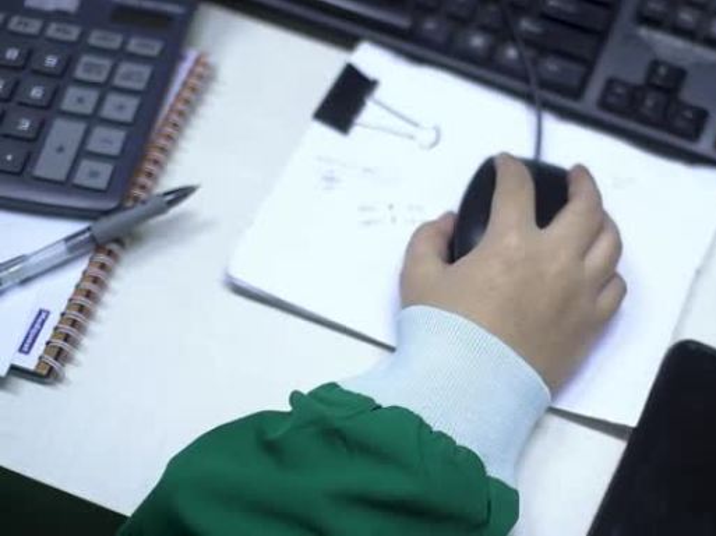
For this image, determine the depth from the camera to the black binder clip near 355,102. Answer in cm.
Approximately 84.2 centimeters.

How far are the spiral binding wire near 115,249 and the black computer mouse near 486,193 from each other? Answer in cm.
Straight line: 18.0 centimeters.

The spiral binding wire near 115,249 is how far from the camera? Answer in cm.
The camera is 79.3 centimeters from the spiral binding wire near 115,249.

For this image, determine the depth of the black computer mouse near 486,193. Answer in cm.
Its depth is about 80.0 centimeters.

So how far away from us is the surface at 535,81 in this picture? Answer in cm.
It's about 83.9 centimeters away.

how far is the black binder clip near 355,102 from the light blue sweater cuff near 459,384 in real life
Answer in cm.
It's about 17.4 centimeters.

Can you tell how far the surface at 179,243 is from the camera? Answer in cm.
Estimated at 80.4 centimeters.

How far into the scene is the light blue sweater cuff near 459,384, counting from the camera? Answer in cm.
It's 74.9 centimeters away.

